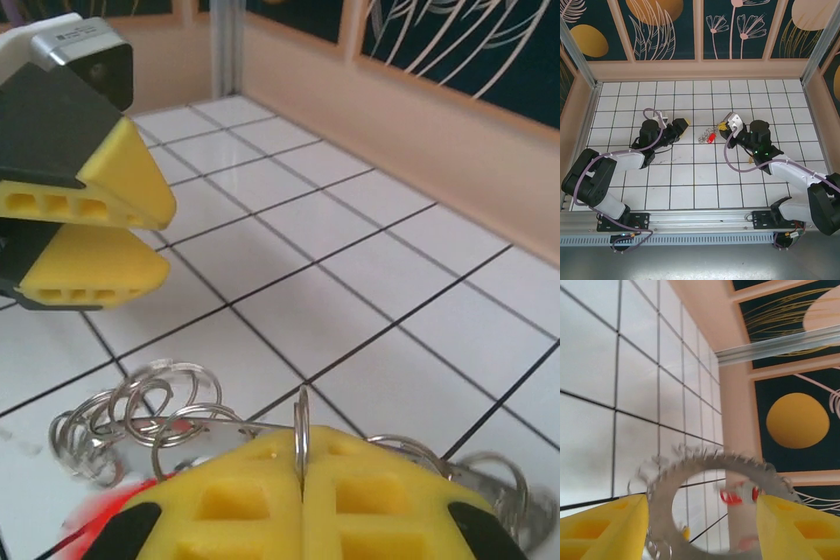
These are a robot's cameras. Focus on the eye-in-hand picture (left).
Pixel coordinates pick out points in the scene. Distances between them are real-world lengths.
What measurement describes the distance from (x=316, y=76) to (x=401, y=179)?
0.22 meters

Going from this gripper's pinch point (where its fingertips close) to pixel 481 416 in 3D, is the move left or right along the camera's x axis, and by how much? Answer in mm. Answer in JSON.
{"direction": "right", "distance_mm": 138}

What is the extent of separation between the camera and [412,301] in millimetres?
408

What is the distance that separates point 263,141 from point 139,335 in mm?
374

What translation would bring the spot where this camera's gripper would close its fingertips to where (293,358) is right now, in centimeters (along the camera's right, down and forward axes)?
(0.6, 2.4, 25.7)

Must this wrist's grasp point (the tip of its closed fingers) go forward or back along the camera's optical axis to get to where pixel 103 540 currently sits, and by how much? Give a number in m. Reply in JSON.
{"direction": "back", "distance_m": 0.036}

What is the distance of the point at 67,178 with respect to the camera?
5.99 inches

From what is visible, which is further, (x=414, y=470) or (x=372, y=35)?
(x=372, y=35)

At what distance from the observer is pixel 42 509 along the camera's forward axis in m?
0.26

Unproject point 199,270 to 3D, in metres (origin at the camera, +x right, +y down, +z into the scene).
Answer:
(-0.072, -0.009, 0.420)

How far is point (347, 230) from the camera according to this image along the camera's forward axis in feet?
1.59

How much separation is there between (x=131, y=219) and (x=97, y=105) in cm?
4.3

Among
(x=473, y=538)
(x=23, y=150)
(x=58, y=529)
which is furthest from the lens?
(x=58, y=529)

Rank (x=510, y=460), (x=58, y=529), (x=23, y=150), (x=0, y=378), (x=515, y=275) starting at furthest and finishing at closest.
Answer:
(x=515, y=275), (x=0, y=378), (x=510, y=460), (x=58, y=529), (x=23, y=150)

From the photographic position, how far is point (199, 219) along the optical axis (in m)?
0.48

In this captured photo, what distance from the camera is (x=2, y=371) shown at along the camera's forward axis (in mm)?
323

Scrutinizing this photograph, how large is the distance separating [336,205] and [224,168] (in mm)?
150

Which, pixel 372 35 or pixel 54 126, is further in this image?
pixel 372 35

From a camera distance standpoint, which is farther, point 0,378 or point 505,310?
point 505,310

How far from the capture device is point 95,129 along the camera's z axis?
0.539 ft

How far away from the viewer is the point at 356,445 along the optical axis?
7.9cm

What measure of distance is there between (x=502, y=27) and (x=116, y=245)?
448mm

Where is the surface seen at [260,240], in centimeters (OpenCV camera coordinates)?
(-1.9, -3.9, 46.1)

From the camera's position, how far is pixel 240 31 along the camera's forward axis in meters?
0.76

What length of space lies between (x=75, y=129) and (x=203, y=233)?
11.85 inches

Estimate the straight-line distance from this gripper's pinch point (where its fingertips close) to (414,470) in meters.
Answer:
0.03

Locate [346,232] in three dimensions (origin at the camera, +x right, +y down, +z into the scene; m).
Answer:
(0.069, -0.049, 0.482)
